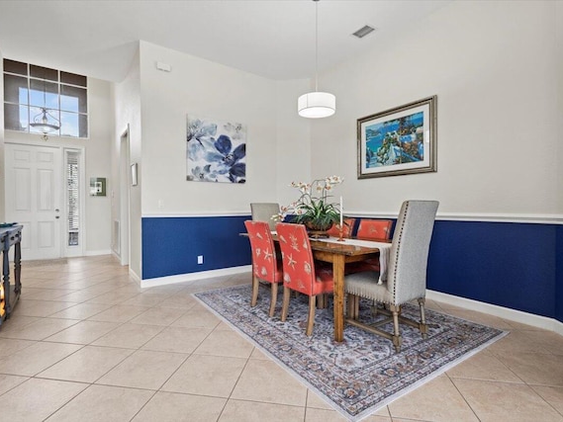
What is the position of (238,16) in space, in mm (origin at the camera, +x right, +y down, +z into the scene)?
(-472, -2145, 3219)

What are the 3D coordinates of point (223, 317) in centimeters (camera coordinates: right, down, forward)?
(-55, 99, 271)

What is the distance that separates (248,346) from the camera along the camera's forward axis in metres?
2.17

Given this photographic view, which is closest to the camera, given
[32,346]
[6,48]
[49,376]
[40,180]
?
[49,376]

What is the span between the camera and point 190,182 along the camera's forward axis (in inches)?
162

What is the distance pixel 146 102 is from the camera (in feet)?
12.3

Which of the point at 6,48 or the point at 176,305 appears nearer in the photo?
the point at 176,305

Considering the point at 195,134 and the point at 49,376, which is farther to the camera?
the point at 195,134

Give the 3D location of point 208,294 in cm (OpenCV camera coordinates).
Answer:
(-87, 98, 345)

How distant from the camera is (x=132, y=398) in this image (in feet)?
5.10

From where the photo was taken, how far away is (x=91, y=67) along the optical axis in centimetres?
438

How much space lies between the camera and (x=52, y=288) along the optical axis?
3614 millimetres

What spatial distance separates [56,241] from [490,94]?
23.3ft

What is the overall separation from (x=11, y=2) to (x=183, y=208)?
108 inches

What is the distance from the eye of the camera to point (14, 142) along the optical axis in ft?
16.8

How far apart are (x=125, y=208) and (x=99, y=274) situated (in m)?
1.27

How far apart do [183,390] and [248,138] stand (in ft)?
12.3

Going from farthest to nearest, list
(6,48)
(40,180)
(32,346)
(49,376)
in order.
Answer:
1. (40,180)
2. (6,48)
3. (32,346)
4. (49,376)

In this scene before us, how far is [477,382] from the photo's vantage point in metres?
1.74

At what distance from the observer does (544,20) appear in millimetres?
2487

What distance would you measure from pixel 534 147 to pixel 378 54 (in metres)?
2.20

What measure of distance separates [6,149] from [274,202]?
4.84 meters

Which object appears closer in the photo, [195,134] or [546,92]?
[546,92]
